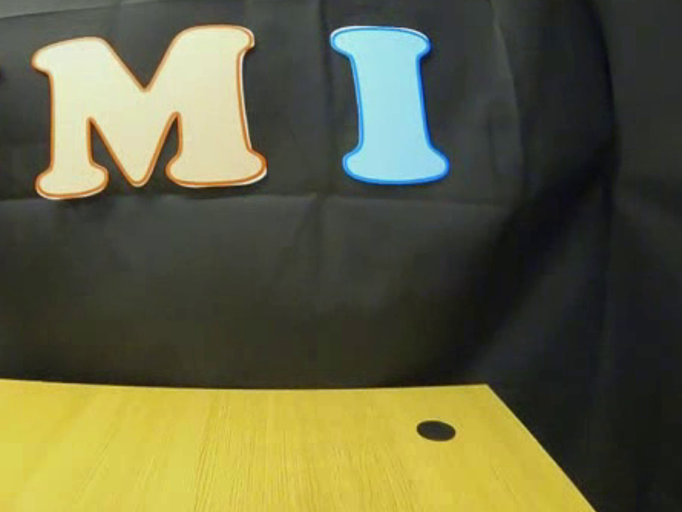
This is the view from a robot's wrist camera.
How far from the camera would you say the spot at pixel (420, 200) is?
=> Approximately 75.4 centimeters.
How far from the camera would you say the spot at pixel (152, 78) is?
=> Approximately 68.1 centimeters.
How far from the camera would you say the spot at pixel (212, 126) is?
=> Approximately 69.8 centimeters.
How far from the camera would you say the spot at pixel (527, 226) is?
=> Approximately 79.7 centimeters.
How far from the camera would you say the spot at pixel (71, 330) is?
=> Approximately 69.4 centimeters.
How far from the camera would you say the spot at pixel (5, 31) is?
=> Approximately 63.2 centimeters.
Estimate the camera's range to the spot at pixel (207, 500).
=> Approximately 43.8 centimeters.
